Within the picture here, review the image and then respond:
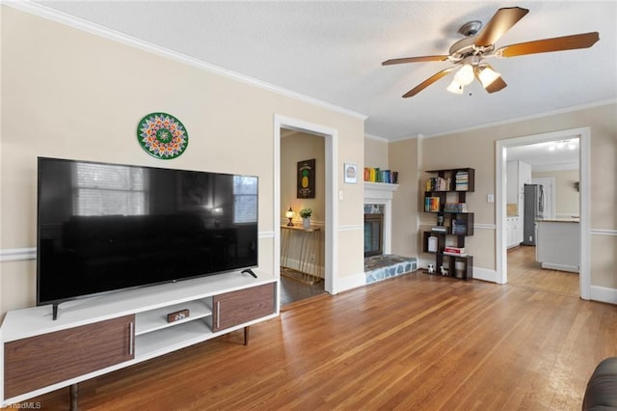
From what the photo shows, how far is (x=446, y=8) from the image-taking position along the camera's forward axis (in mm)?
1742

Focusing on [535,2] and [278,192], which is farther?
[278,192]

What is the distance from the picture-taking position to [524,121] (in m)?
3.93

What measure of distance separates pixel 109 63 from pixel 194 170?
0.96 metres

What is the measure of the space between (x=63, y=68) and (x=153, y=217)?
1.18m

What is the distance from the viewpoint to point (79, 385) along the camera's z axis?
1.79m

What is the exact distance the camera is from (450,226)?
4.64 m

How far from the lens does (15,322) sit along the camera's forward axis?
1492mm

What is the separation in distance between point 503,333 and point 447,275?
6.81ft

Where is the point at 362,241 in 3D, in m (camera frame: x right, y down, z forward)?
(0.79, 0.52, 3.98)

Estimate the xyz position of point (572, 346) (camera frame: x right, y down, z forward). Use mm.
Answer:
(2180, 1168, 2283)

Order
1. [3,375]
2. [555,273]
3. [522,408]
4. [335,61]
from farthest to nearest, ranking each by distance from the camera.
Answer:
[555,273], [335,61], [522,408], [3,375]

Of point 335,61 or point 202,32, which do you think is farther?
point 335,61

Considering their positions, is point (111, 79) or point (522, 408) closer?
point (522, 408)

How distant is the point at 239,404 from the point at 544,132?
186 inches

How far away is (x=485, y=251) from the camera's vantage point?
171 inches

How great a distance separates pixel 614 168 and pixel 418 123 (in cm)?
231

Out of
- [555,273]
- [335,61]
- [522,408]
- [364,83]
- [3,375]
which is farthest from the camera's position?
[555,273]

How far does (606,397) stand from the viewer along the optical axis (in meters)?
0.96

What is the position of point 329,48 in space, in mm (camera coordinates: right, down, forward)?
(167, -1265, 2230)

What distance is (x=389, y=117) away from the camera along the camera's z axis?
3.98 metres

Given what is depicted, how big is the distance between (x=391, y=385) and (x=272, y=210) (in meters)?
1.87

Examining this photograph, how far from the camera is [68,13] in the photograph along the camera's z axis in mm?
1866
